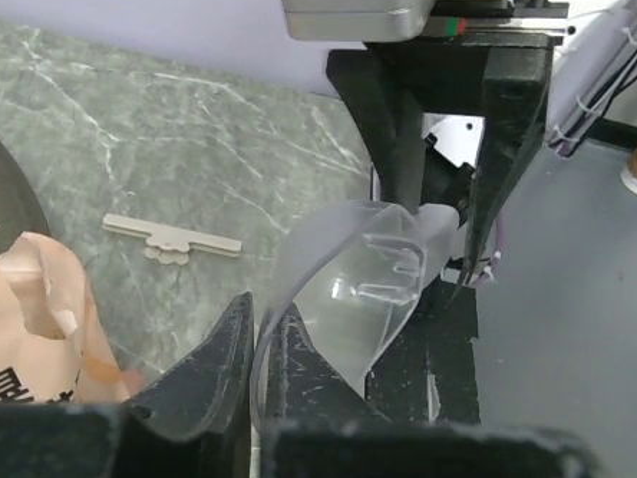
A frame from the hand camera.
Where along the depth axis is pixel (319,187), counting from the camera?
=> 70.3 cm
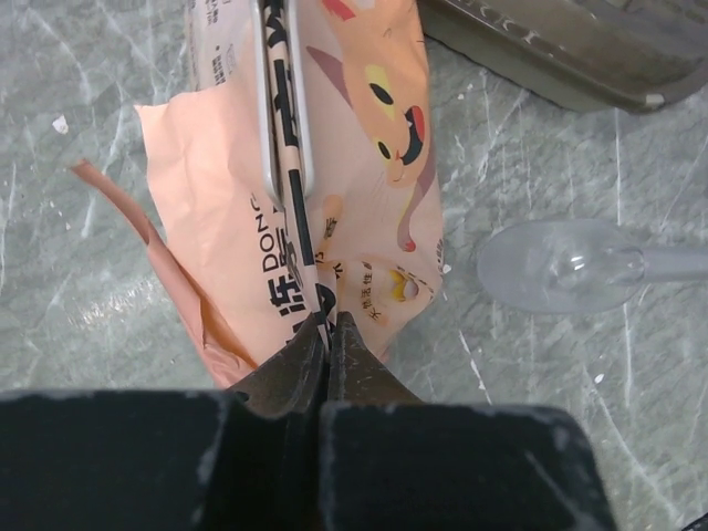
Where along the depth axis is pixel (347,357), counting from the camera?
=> 9.9 cm
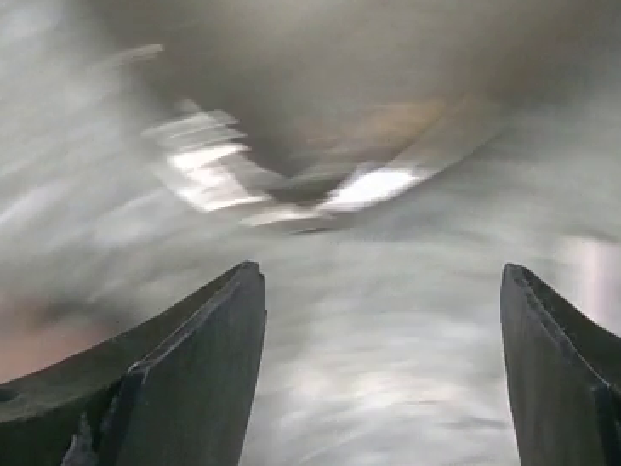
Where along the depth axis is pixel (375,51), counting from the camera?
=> 34.0 cm
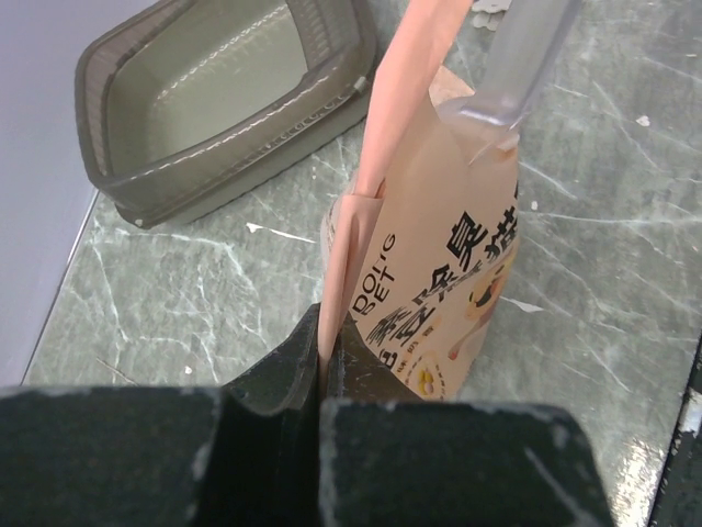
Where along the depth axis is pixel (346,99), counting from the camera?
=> 39.5 cm
